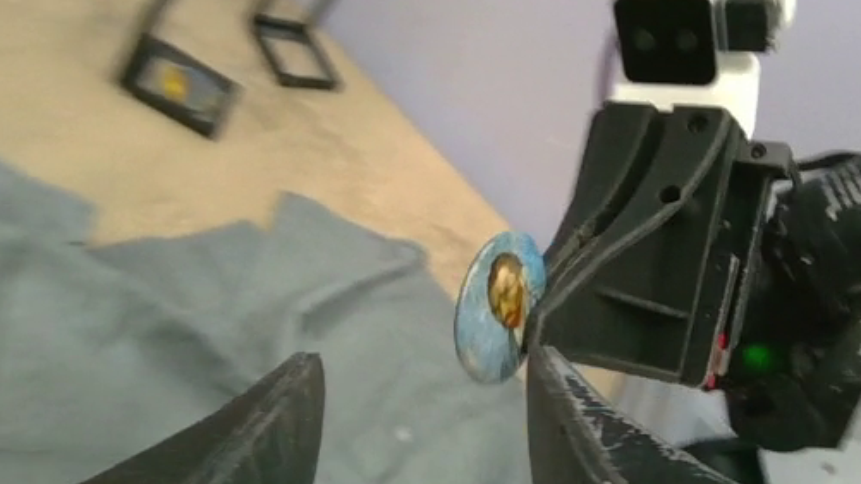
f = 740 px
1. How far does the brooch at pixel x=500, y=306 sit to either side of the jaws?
right: 1.8 centimeters
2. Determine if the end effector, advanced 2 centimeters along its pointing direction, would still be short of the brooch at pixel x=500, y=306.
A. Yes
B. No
A
